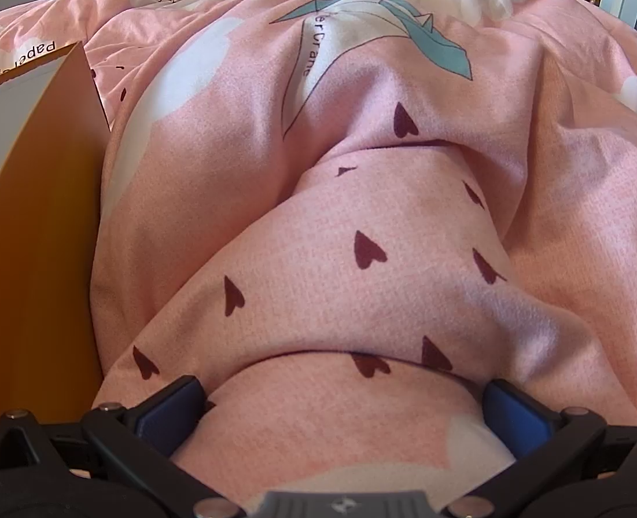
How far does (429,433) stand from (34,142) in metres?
0.214

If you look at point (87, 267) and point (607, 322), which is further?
point (87, 267)

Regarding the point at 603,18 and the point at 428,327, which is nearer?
the point at 428,327

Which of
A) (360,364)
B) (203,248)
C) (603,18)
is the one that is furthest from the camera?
(603,18)

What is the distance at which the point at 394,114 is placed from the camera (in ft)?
0.549

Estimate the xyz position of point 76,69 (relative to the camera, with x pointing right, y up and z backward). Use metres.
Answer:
(-0.174, 0.136, -0.254)

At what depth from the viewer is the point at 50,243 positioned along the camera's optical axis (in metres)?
0.179

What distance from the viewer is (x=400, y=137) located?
0.171 meters

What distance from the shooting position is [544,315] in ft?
0.432

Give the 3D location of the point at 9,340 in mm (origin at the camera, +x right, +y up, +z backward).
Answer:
(-111, -27, -125)

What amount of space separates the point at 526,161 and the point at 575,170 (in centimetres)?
2.8

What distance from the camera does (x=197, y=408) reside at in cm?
12.5

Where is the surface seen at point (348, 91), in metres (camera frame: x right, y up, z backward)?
(0.012, 0.072, -0.176)

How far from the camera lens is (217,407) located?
0.412 ft

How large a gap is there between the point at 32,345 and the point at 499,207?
0.668ft

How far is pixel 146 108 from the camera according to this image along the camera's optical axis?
22.3cm

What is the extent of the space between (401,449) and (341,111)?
13.9 cm

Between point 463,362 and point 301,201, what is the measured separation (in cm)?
8.4

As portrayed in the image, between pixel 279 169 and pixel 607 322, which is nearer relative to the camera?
pixel 607 322

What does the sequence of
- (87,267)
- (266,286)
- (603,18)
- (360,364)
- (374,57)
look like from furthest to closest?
(603,18) > (87,267) > (374,57) > (266,286) > (360,364)

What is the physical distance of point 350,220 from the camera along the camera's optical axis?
146 mm

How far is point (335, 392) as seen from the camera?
0.373 ft

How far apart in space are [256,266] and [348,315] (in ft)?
0.130
